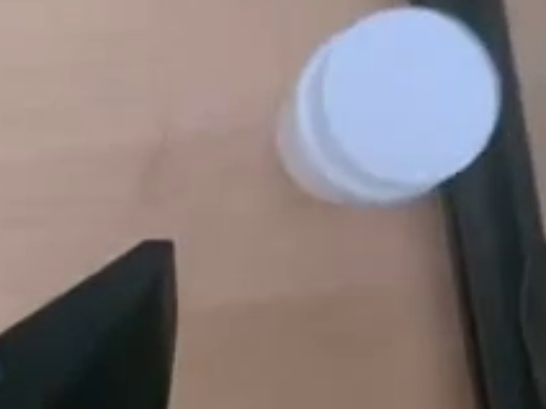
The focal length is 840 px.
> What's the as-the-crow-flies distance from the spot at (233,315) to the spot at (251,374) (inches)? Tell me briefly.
Taking depth into account, the spot at (233,315) and the spot at (251,374) are 0.6 inches apart.
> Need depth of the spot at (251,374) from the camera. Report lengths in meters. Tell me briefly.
The camera sees the spot at (251,374) at a depth of 0.227 meters.
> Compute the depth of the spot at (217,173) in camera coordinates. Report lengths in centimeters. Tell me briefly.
From the lens, the spot at (217,173) is about 22.8 centimeters away.
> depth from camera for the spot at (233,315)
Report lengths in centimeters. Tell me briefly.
Measured from the camera, the spot at (233,315) is 22.7 centimeters away.
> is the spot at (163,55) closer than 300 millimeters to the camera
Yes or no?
yes
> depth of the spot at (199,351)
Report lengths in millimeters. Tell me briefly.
Along the camera's viewing axis, the spot at (199,351) is 226 millimeters out.
